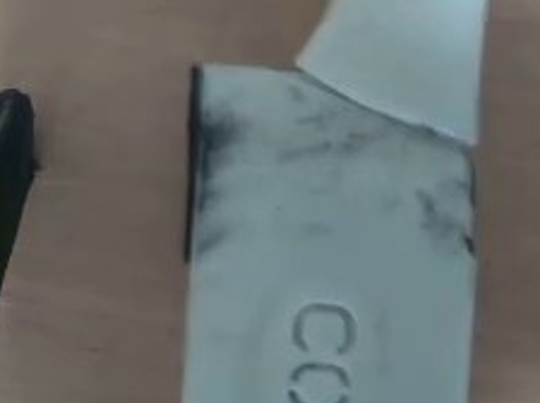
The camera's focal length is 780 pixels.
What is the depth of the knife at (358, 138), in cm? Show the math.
Real span ~ 4.6 cm
Endpoints: (191, 123), (468, 148)
Apparent span = sqrt((468 - 191)**2 + (148 - 123)**2) = 278 px
Distance = focal length * real span / apparent span = 780 * 4.6 / 278 = 12.9 cm
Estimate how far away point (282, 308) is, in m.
0.12
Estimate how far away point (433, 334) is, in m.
0.13
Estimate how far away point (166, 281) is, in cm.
14.1
